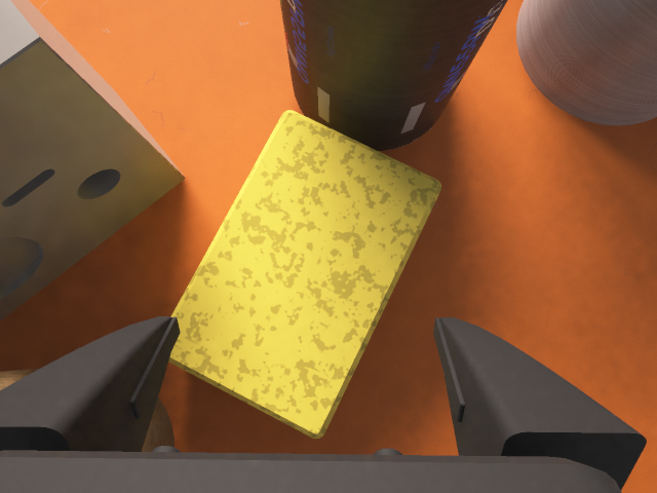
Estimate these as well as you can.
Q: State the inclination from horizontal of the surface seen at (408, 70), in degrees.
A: Approx. 90 degrees.
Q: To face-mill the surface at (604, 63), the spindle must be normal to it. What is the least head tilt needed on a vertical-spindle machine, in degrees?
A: Approx. 90 degrees.
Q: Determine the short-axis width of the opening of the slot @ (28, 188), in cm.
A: Approx. 0.5 cm.
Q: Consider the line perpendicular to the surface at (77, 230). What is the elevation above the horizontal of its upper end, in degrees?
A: Approx. 0 degrees.
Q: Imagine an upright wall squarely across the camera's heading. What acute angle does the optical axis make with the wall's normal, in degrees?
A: Approx. 81 degrees.
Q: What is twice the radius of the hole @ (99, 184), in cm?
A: Approx. 1.6 cm.
